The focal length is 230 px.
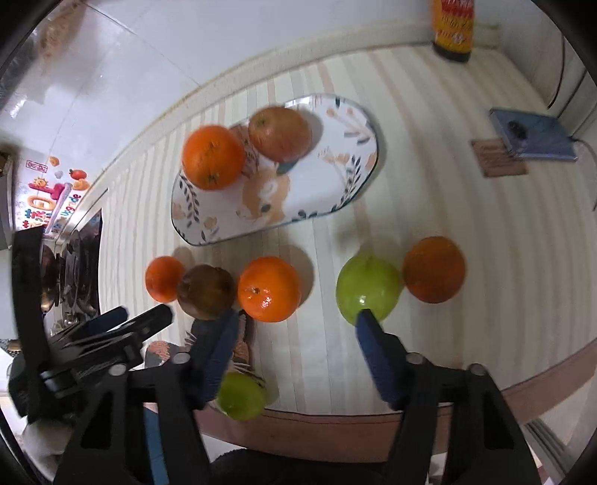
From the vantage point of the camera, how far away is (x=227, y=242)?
0.275 metres

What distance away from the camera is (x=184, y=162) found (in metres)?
0.221

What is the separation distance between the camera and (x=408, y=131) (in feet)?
0.687

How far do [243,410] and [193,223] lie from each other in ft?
0.775

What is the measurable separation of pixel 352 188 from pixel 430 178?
3.40 inches

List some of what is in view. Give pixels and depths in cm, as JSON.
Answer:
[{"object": "green fruit", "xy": [368, 289], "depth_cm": 16.5}]

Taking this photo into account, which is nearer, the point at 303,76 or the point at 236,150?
the point at 236,150

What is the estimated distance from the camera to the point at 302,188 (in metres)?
0.238

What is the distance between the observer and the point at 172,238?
1.046ft

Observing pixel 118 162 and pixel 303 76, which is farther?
pixel 118 162

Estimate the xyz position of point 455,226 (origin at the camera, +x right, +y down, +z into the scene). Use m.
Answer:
(0.152, -0.026, 0.183)

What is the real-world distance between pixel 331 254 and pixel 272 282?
67 mm

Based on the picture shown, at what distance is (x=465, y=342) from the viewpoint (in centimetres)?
16.5

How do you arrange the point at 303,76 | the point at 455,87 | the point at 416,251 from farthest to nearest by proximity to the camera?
the point at 303,76 > the point at 455,87 > the point at 416,251

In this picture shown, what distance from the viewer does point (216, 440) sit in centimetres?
24.9

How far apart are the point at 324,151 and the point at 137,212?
38.0 centimetres

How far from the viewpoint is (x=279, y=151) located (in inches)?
8.36

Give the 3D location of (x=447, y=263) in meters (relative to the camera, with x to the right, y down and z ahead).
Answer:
(0.110, 0.007, 0.143)
